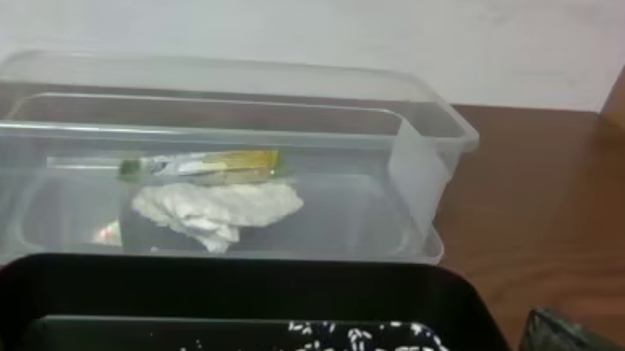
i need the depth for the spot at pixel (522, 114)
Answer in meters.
Maybe 0.697 metres.

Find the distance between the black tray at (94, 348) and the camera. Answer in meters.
About 0.283 metres from the camera.

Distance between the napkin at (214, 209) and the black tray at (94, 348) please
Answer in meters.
I'd say 0.121 metres.

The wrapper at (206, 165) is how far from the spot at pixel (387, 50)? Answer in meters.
That's roughly 0.320 metres.

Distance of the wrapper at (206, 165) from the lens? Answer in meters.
That's 0.381 metres.

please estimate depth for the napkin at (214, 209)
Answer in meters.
Depth: 0.364 metres.

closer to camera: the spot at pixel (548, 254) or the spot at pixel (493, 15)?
The spot at pixel (548, 254), it seems.

